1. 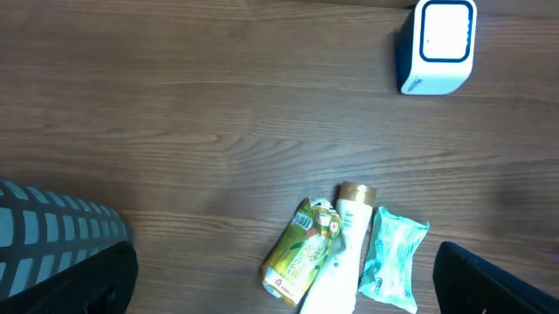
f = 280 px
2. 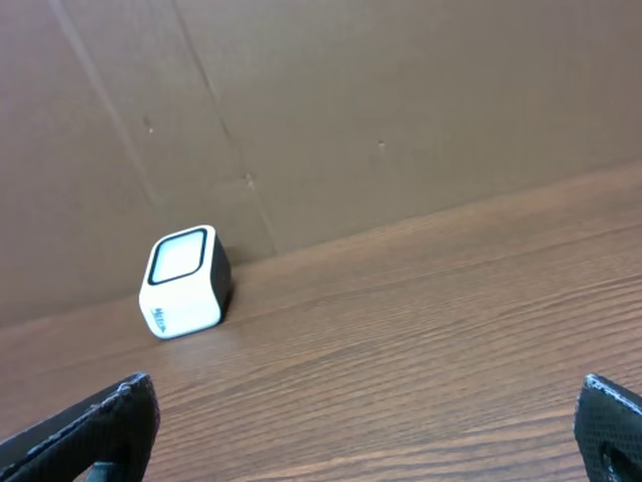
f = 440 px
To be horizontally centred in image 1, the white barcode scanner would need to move left.
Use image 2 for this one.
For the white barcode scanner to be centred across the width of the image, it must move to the right.
